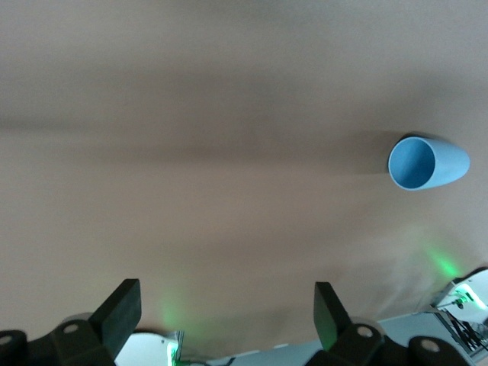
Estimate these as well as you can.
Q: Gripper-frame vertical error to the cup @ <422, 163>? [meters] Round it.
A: Up: 0.07m
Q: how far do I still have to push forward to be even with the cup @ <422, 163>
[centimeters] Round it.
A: 30cm
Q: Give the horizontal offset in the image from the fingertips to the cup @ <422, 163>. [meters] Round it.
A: Right: 0.28m
